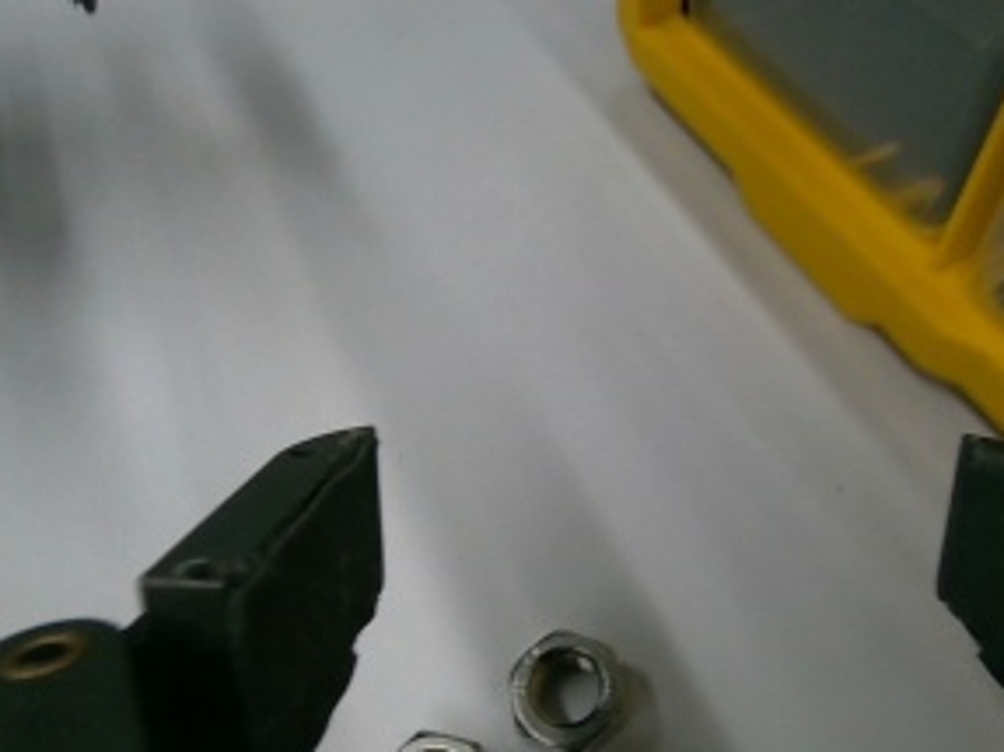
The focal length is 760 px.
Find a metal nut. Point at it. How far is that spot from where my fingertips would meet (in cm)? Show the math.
Where the fingertips would meet: pixel (646, 460), depth ≈ 11.2 cm
Metal nut: pixel (564, 652), depth ≈ 15.1 cm
Ahead = object depth − fingertip depth = 15.1 − 11.2 = 3.9 cm
Right of the fingertips ≈ -1.3 cm
Down from the fingertips ≈ 4.0 cm
Distance = √(ahead² + right² + down²) = √(3.9² + (-1.3)² + 4.0²) = 5.7 cm
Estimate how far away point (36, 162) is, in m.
0.261
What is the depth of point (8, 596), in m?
0.176
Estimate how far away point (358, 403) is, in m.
0.198
